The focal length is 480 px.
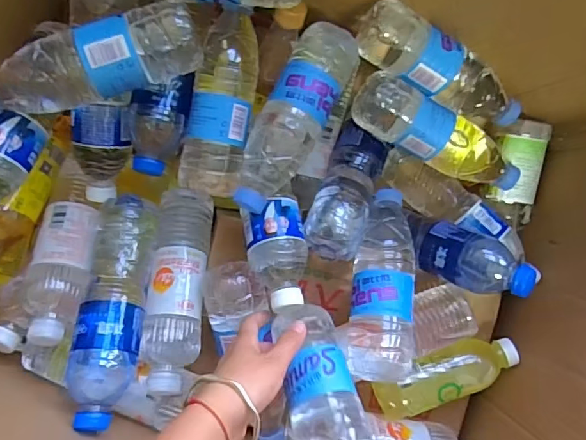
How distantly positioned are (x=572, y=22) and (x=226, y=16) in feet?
1.06

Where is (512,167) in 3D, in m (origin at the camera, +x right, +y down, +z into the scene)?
(0.256, -0.061, 0.563)

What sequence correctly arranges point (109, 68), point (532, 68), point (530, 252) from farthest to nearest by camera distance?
point (530, 252), point (532, 68), point (109, 68)

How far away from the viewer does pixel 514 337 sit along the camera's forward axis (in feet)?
1.85

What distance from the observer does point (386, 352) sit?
48.1 centimetres

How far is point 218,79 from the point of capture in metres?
0.48

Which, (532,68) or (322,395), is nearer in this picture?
(322,395)

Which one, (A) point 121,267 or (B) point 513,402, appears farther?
(B) point 513,402

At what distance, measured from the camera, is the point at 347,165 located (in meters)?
0.55

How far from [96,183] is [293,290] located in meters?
0.24

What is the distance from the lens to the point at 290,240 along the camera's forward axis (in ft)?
1.59

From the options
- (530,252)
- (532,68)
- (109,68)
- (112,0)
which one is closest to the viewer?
(109,68)

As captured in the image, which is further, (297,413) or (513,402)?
(513,402)

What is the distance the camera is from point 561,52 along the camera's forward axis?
46.6cm

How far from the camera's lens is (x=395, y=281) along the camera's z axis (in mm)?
493

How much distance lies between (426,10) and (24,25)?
41.2cm

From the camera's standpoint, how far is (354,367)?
481 millimetres

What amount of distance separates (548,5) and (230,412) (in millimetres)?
429

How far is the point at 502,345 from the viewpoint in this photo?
0.56m

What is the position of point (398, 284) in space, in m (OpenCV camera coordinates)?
(0.107, 0.066, 0.492)

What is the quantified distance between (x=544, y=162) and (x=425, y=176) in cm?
15.1

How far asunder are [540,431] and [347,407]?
0.729 ft

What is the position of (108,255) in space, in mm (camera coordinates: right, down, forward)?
(-195, 37, 505)
